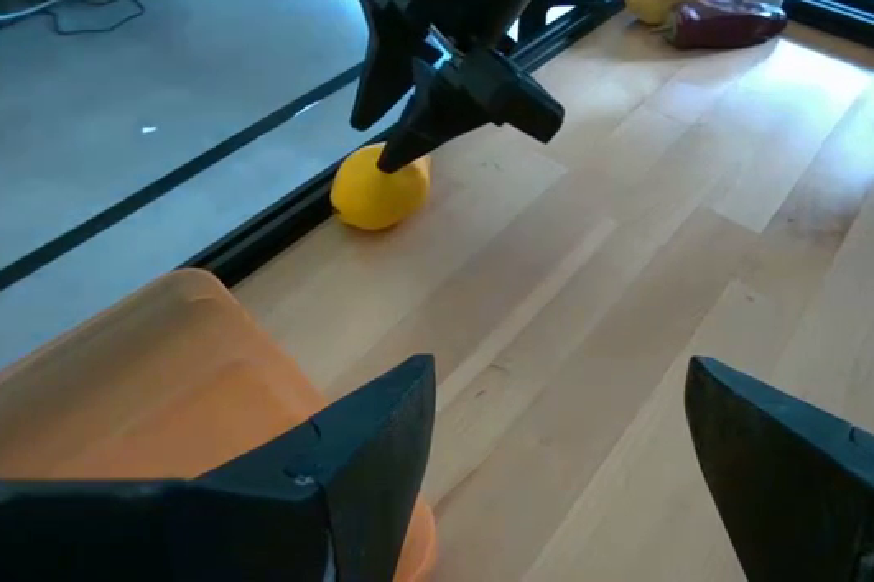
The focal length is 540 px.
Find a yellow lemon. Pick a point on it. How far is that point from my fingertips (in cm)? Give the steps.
Where the fingertips would meet: at (559, 384), depth: about 11.0 cm
Yellow lemon: at (376, 196), depth: about 34.6 cm
Ahead = object depth - fingertip depth = 34.6 - 11.0 = 23.6 cm
Right of the fingertips: about -9.7 cm
Down from the fingertips: about -8.1 cm
Straight-line distance = sqrt(ahead^2 + right^2 + down^2) = sqrt(23.6^2 + (-9.7)^2 + (-8.1)^2) = 26.8 cm
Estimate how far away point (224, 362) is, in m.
0.298
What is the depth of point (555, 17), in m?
0.514
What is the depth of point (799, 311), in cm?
33.1
